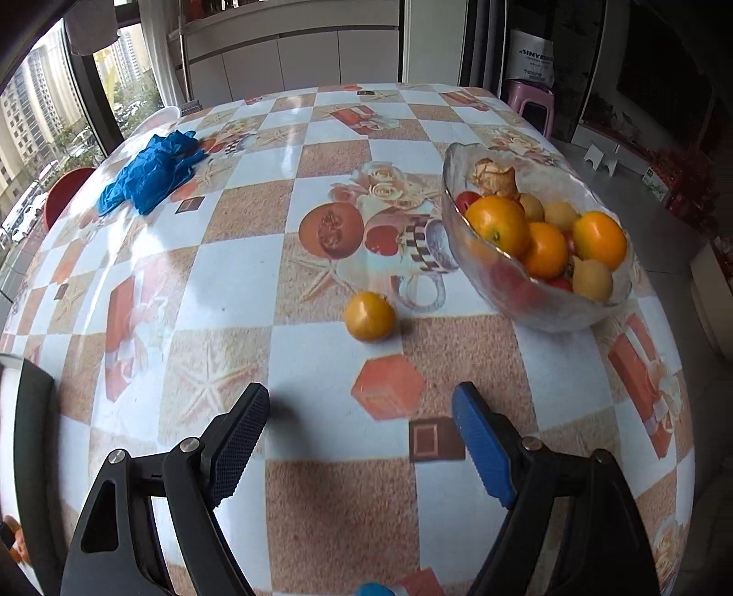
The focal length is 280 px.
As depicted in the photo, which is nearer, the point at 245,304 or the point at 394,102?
the point at 245,304

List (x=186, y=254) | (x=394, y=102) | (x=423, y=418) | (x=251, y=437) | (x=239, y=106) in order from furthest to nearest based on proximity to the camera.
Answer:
(x=239, y=106)
(x=394, y=102)
(x=186, y=254)
(x=423, y=418)
(x=251, y=437)

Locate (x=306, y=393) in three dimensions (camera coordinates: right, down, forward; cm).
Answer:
(-2.4, 3.6, 12.2)

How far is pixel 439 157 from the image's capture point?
0.222m

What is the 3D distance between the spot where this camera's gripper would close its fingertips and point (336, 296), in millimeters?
51

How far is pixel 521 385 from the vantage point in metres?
0.120

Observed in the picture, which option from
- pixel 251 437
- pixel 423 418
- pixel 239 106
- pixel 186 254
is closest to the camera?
pixel 251 437

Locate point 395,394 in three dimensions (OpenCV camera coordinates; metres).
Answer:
(0.016, 0.036, 0.121)

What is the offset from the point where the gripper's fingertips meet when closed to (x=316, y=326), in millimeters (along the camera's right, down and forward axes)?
(-23, -30, 10)

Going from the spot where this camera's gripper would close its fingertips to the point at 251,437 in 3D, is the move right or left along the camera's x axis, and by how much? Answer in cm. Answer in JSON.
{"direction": "left", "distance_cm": 4.1}

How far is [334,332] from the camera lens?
0.450ft

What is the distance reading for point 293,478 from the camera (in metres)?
0.103

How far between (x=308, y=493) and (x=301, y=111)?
396mm

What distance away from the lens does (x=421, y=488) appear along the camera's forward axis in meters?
0.100

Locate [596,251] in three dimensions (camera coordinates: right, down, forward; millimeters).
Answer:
(127, -33, 108)

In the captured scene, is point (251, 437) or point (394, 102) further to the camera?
point (394, 102)

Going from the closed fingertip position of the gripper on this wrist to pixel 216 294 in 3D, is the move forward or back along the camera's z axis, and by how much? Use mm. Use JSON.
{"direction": "forward", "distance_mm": 21}

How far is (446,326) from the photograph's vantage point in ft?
0.452

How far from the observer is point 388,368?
0.128m

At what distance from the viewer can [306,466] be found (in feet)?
0.347

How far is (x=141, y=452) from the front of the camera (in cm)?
10.3

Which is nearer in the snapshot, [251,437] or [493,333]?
[251,437]

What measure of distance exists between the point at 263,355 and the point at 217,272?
6.8 cm

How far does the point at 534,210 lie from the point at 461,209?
5.8 centimetres

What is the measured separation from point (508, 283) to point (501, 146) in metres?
0.234

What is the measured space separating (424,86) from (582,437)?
51.4 centimetres

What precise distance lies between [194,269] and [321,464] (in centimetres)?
14.1
